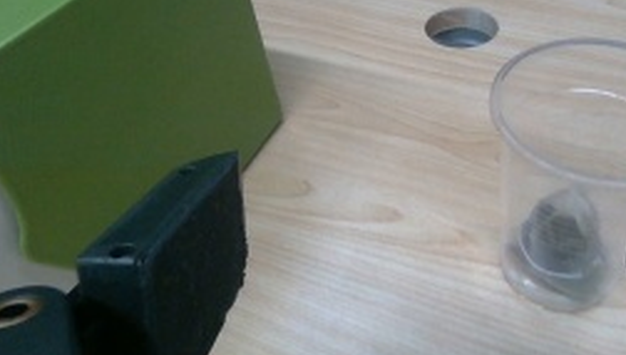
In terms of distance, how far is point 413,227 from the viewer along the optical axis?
25.4 centimetres

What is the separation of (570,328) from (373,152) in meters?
0.133

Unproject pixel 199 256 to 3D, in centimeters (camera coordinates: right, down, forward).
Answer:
(-1.6, 1.2, 8.2)

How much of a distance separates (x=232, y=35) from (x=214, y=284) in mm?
191

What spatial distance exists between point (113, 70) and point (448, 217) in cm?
15.6

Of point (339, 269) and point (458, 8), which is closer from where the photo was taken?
point (339, 269)

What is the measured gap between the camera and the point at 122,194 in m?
0.226

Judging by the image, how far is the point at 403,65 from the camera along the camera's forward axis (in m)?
0.338

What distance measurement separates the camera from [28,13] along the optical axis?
0.590 feet

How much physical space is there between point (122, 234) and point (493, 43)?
1.032ft

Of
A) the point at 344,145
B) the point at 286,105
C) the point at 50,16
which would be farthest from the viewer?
the point at 286,105

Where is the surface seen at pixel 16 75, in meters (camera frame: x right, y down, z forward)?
(-0.088, -0.031, 0.174)

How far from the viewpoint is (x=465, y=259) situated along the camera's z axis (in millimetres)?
237

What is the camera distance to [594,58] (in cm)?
17.8

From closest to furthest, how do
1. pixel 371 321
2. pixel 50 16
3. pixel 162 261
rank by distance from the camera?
pixel 162 261 < pixel 50 16 < pixel 371 321

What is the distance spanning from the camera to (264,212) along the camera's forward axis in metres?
0.278

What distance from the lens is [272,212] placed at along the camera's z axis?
0.277 metres

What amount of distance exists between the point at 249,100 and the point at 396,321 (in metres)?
0.134

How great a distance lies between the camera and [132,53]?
210 millimetres

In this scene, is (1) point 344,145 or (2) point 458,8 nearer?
(1) point 344,145

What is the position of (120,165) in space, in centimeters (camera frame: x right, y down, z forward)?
(-7.4, -0.5, 22.1)

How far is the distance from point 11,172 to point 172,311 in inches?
5.28
